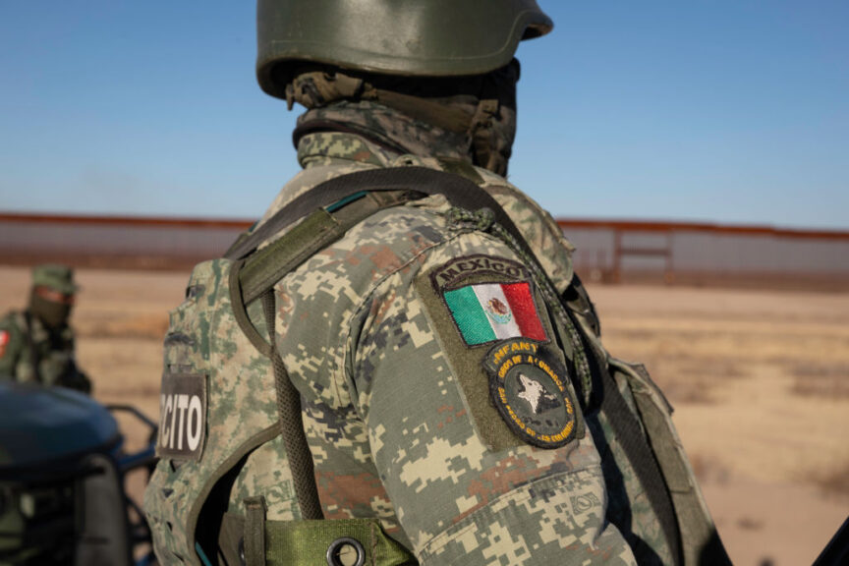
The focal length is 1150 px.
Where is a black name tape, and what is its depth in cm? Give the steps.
Position in the image: (182, 417)
Endpoints: (179, 459), (185, 373)
Size in pixels = sqrt((185 - 179)**2 + (459 - 373)**2) = 86 px
Real size ~ 7.3 cm
Depth = focal length * real size / size in pixels = 1150 * 7.3 / 86 = 97.6 cm
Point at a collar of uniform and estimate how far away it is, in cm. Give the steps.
Position in the image: (340, 150)
Endpoints: (298, 147), (396, 154)
Size in pixels = sqrt((396 - 298)**2 + (154 - 147)**2) = 98 px
Real size ~ 8.9 cm
Depth = focal length * real size / size in pixels = 1150 * 8.9 / 98 = 104.4 cm
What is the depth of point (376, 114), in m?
1.040
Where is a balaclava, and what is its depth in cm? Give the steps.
Position in the image: (414, 112)
Endpoints: (288, 96), (514, 124)
Size in pixels = sqrt((514 - 288)**2 + (124 - 96)**2) = 228 px
Real size ~ 21.3 cm
Depth = focal length * real size / size in pixels = 1150 * 21.3 / 228 = 107.4 cm
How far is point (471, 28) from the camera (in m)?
1.060
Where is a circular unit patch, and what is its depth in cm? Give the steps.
Position in the image: (531, 393)
Endpoints: (500, 342), (562, 445)
Size in pixels = sqrt((562 - 500)**2 + (445 - 342)**2) = 120 px
Real size ~ 8.4 cm
Depth = focal length * real size / size in pixels = 1150 * 8.4 / 120 = 80.5 cm
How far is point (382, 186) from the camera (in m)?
0.935
